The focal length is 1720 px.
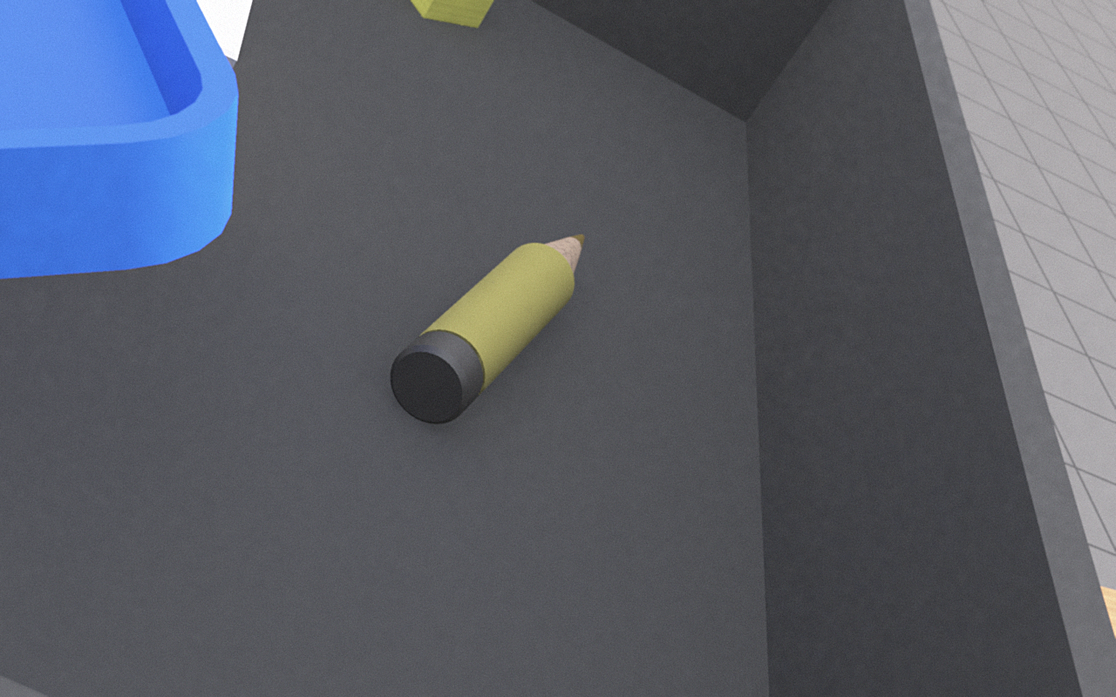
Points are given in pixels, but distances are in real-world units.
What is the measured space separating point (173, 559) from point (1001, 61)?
1.835 ft

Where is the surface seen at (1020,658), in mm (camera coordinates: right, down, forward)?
(66, 45, 247)

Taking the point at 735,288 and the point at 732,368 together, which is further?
the point at 735,288

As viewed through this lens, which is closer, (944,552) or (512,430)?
(944,552)

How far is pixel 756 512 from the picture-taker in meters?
0.36

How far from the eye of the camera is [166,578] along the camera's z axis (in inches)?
10.30

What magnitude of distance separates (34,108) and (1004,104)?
20.50 inches

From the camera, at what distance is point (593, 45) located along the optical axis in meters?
0.51

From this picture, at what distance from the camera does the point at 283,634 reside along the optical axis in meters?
0.27

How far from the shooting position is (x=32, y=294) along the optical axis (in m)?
0.29

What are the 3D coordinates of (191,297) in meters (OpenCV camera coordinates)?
(-0.068, -0.009, 0.317)

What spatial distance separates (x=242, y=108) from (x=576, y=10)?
0.16 meters

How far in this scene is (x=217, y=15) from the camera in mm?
324

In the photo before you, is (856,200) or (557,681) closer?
(557,681)

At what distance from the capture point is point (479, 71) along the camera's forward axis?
1.489 feet

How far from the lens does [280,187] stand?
1.183 feet

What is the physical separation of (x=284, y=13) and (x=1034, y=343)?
0.25m

